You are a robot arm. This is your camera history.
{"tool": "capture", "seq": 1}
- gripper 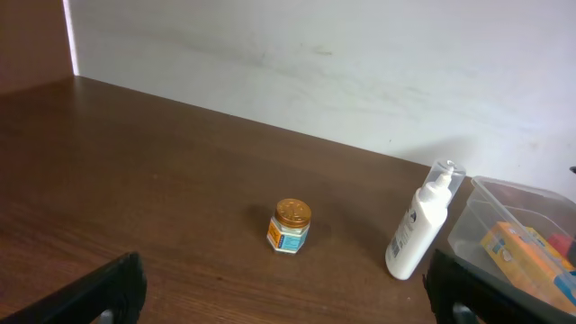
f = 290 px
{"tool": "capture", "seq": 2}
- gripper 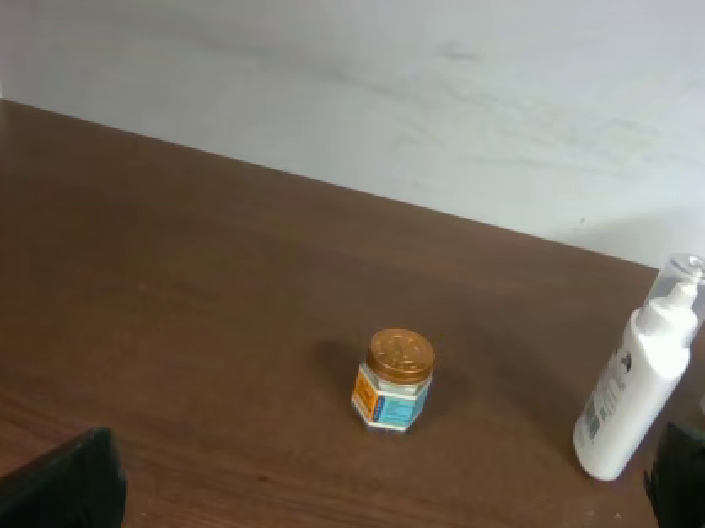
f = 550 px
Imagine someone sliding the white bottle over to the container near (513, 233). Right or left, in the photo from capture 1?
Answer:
right
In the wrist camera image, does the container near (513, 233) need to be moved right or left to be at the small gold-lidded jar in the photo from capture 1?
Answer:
left
